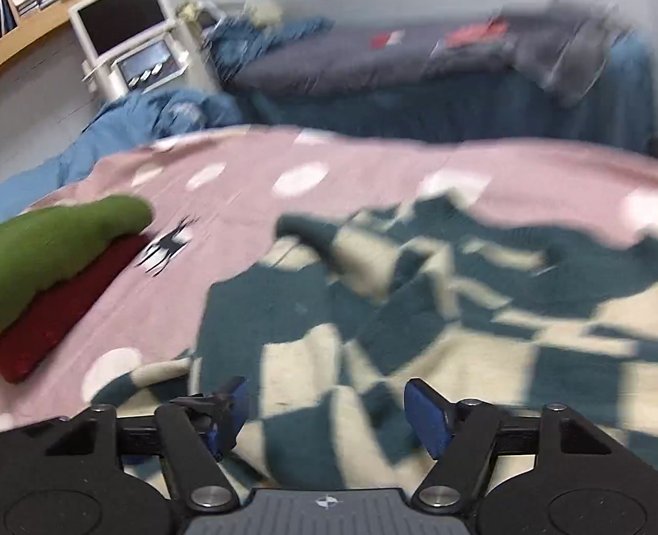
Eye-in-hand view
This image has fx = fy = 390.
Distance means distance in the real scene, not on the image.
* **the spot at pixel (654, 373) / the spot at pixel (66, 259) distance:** 49.0 cm
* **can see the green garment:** true
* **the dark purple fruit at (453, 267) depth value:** no dark purple fruit in view
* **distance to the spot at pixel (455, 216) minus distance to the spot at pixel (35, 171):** -39.5 cm
